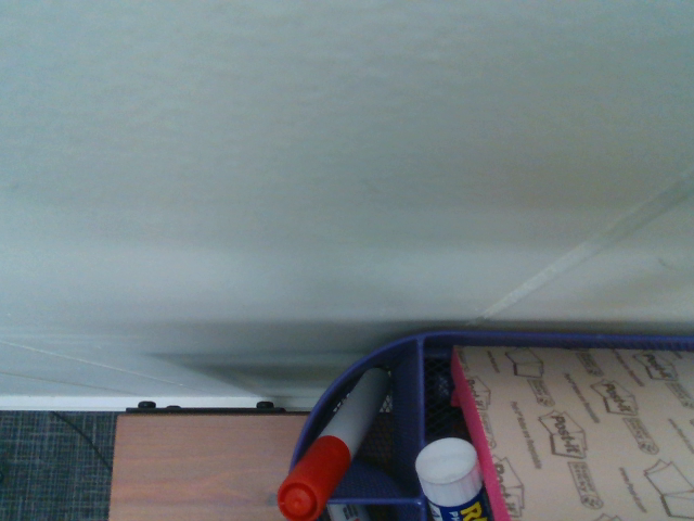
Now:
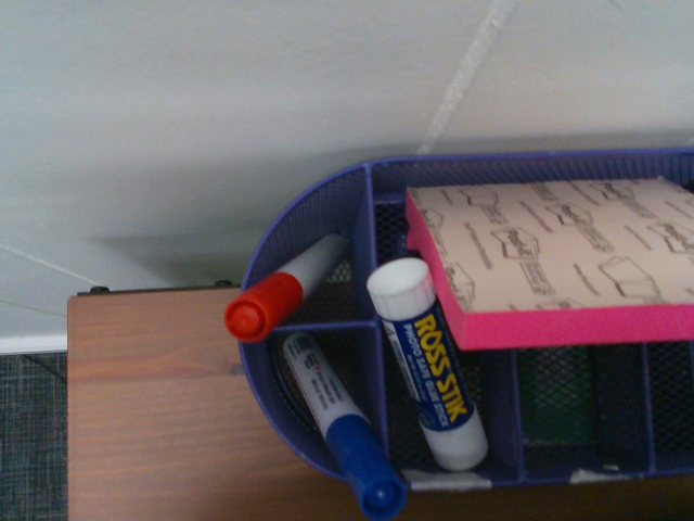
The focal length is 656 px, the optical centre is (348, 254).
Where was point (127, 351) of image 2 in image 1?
[169, 473]
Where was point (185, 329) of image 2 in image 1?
[227, 455]
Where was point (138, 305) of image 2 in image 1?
[183, 428]
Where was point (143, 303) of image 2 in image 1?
[188, 426]
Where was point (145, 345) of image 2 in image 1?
[187, 469]
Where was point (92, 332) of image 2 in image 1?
[137, 452]
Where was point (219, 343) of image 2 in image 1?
[258, 471]
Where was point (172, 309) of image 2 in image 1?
[216, 434]
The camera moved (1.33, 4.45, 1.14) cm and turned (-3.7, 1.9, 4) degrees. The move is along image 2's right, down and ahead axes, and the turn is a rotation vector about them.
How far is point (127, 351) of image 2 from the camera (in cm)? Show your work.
In image 1: (169, 473)
Lens distortion: small
Without the rotation = (169, 473) rotated by (3.7, -1.9, -4) degrees = (163, 441)
Shift in y = 441 − 351 = 90 px
Pixels from centre = 441 − 254 = 187 px
Depth = (focal length × move down − pixels from centre × move ahead) ÷ shift = (656 × 4.45 − 187 × 1.14) ÷ 90 = (2919.2 − 213.18) ÷ 90 = 2706.02 ÷ 90 = 30.1 cm
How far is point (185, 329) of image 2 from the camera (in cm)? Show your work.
In image 1: (227, 455)
Lens distortion: small
Without the rotation = (227, 455) rotated by (3.7, -1.9, -4) degrees = (219, 419)
Shift in y = 419 − 329 = 90 px
Pixels from centre = 419 − 254 = 165 px
Depth = (focal length × move down − pixels from centre × move ahead) ÷ shift = (656 × 4.45 − 165 × 1.14) ÷ 90 = (2919.2 − 188.1) ÷ 90 = 2731.1 ÷ 90 = 30.3 cm
